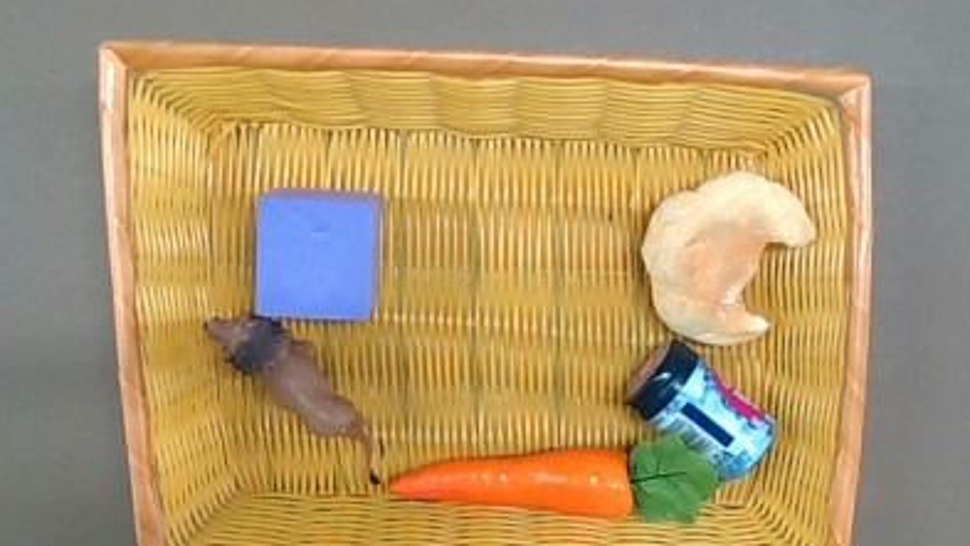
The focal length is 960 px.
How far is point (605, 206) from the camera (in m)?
0.546
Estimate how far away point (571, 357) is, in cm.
56.0
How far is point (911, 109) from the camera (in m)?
0.547
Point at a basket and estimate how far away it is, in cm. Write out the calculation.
Position in the image: (519, 169)
Endpoints: (114, 312), (866, 337)
Apparent size = sqrt((866 - 114)^2 + (337 - 312)^2) = 752 px
Real size ≈ 39.0 cm
Distance from the camera = focal length * real size / apparent size = 960 * 39.0 / 752 = 49.8 cm
